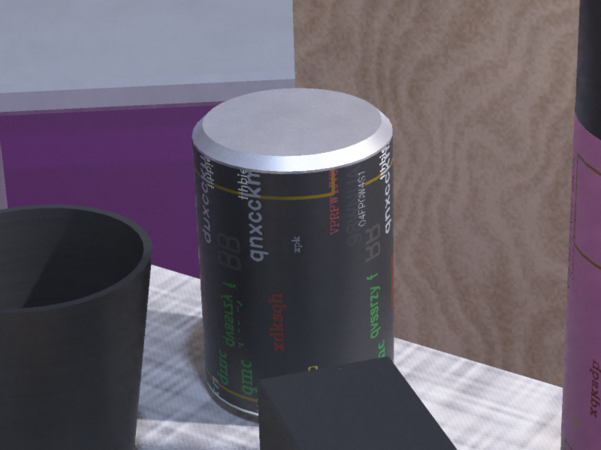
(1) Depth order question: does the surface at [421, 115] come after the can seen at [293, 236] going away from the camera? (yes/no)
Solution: Yes.
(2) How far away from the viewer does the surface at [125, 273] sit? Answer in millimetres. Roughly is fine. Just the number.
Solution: 637
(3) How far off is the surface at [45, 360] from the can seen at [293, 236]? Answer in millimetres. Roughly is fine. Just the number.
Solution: 102
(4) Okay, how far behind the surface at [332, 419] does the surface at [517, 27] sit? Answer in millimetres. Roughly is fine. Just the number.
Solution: 295
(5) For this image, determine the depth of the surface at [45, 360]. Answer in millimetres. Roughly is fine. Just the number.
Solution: 585
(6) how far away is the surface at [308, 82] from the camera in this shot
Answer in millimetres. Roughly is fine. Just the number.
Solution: 918
